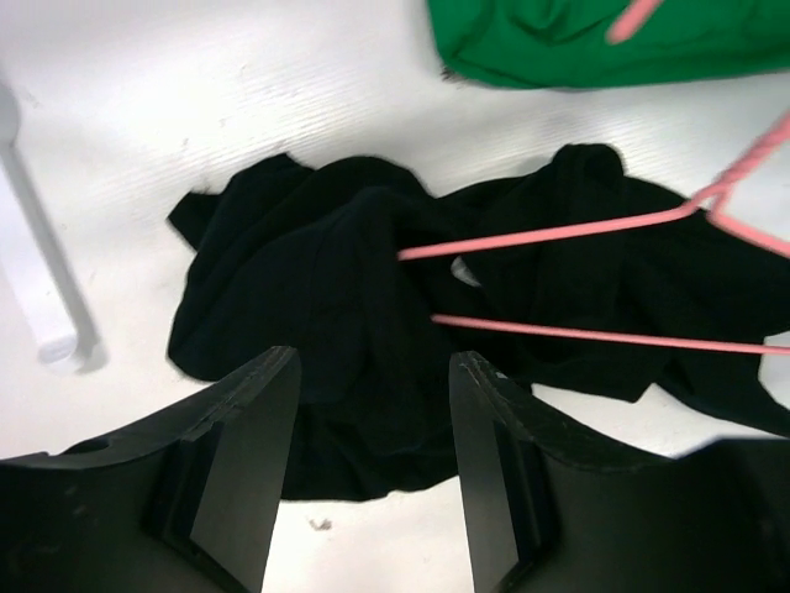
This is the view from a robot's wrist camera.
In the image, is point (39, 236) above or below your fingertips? above
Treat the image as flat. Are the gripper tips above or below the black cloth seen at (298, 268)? below
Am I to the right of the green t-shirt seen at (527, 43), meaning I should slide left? no
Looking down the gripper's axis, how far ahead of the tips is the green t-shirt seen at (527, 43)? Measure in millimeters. approx. 261 mm
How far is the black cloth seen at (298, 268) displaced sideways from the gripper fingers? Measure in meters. 0.045 m to the left
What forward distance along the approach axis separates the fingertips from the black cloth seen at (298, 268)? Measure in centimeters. approx. 10.1 cm
